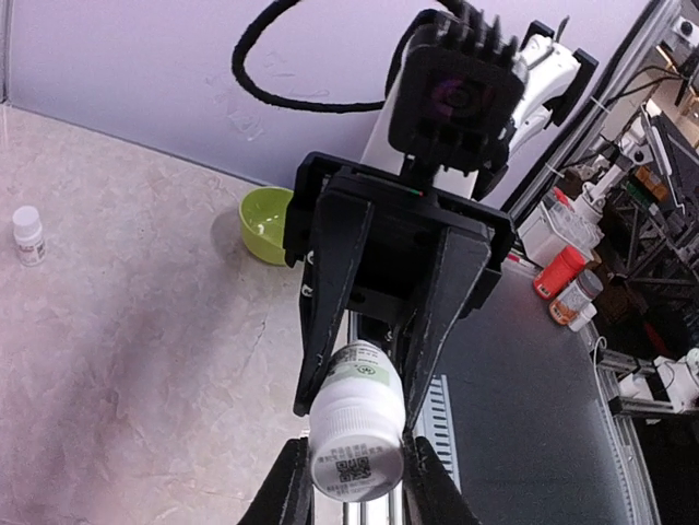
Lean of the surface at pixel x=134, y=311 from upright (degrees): 90°
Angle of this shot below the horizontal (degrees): 39°
